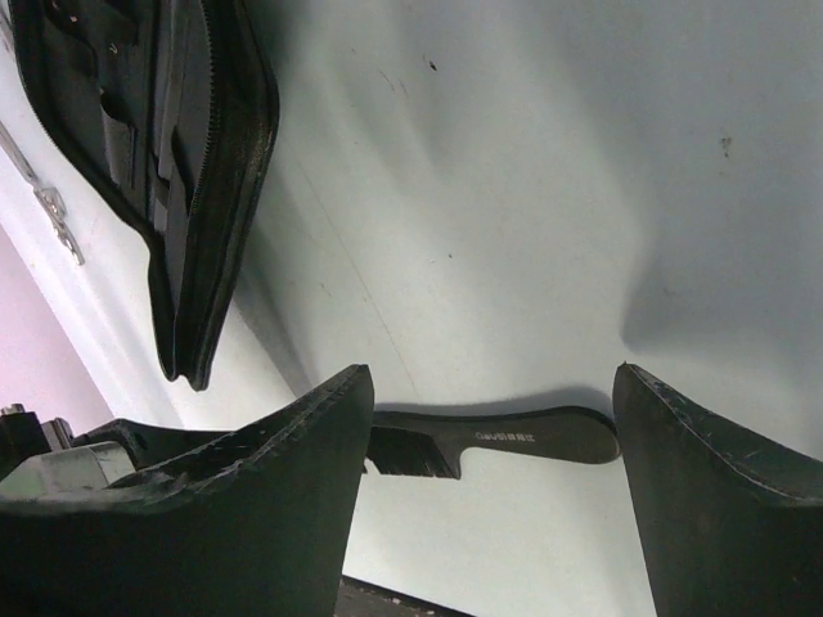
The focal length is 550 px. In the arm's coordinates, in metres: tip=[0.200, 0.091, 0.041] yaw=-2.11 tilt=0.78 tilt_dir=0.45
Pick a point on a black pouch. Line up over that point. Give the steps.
Black pouch: at (147, 76)
Spot straight below the gripper: (556, 331)
Error right in the image ≈ -0.224 m
Error up in the image ≈ 0.062 m
Image right, in the arm's axes = (cos(yaw), sin(yaw)) = (cos(-2.11), sin(-2.11)) = (-0.513, -0.858)
Image up, in the arm's axes = (-sin(yaw), cos(yaw)) = (0.858, -0.513)
Move = error right × image right + error up × image up = -0.224 × (-0.513, -0.858) + 0.062 × (0.858, -0.513) = (0.168, 0.160) m
Target = tip + move = (0.200, 0.091) + (0.168, 0.160) = (0.368, 0.251) m
Distance to move = √(0.168² + 0.160²) = 0.232 m
Lined up to begin with (within 0.02 m)? 0.232 ≥ 0.02, so no
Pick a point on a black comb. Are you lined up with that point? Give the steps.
Black comb: at (419, 442)
Spot straight below the gripper: (556, 331)
Error right in the image ≈ -0.068 m
Error up in the image ≈ -0.083 m
Image right, in the arm's axes = (cos(yaw), sin(yaw)) = (cos(-2.11), sin(-2.11)) = (-0.513, -0.858)
Image up, in the arm's axes = (-sin(yaw), cos(yaw)) = (0.858, -0.513)
Move = error right × image right + error up × image up = -0.068 × (-0.513, -0.858) + (-0.083) × (0.858, -0.513) = (-0.036, 0.101) m
Target = tip + move = (0.200, 0.091) + (-0.036, 0.101) = (0.164, 0.192) m
Distance to move = √((-0.036)² + 0.101²) = 0.107 m
Lined up (within 0.02 m)? 0.107 ≥ 0.02, so no
